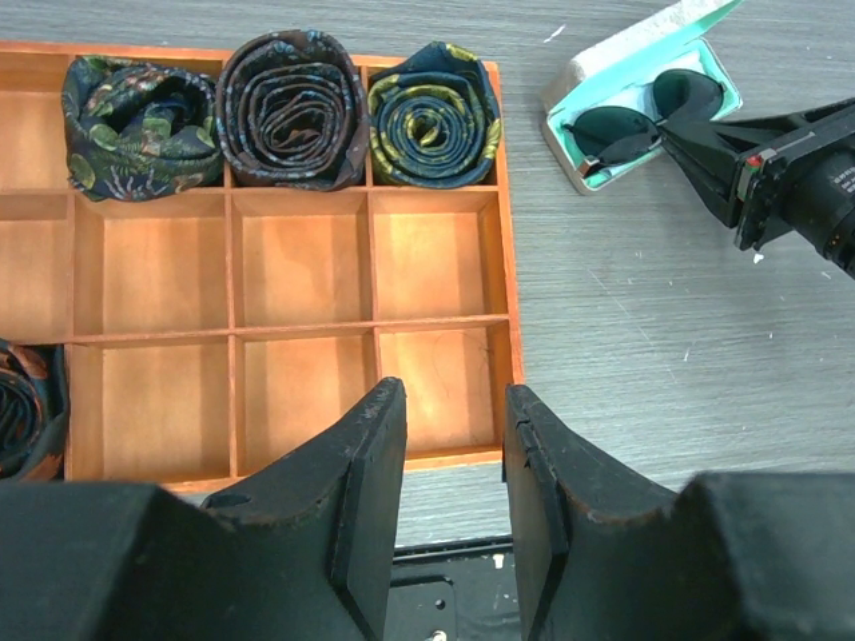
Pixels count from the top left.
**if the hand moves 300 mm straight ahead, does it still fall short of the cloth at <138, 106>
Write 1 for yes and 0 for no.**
0

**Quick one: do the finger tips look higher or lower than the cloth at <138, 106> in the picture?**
In the picture, the finger tips appear lower than the cloth at <138, 106>.

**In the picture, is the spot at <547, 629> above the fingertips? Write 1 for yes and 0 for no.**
0.

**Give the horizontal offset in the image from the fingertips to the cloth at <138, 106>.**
Seen from the wrist camera, the cloth at <138, 106> is offset from the fingertips by 174 mm left.

